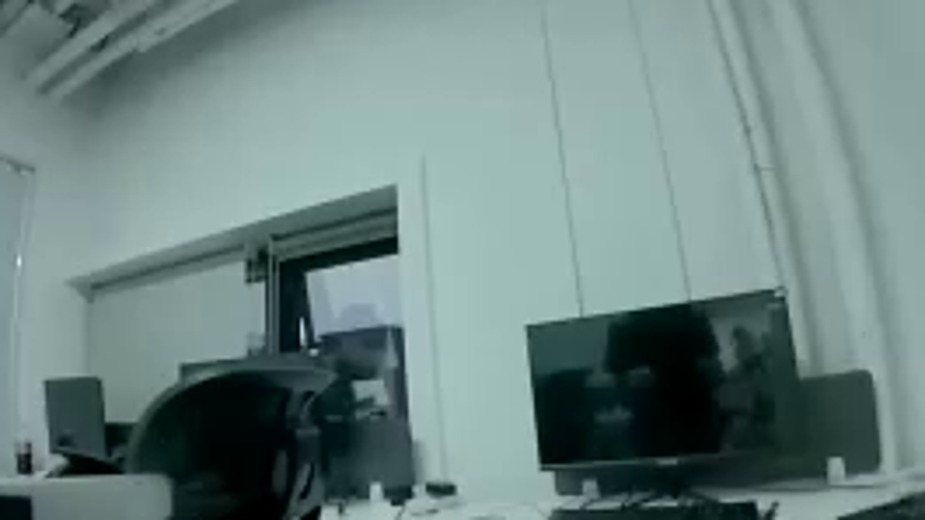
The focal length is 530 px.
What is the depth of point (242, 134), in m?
2.017
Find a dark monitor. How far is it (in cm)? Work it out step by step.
Pixel: (657, 385)
Endpoints: (537, 406), (792, 369)
Apparent span = √((792 − 537)² + (406 − 369)²) = 258 px
Actual span ≈ 59.7 cm
Distance = focal length × actual span / apparent span = 530 × 59.7 / 258 = 122.6 cm
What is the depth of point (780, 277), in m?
1.261
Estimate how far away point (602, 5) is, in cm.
162.3
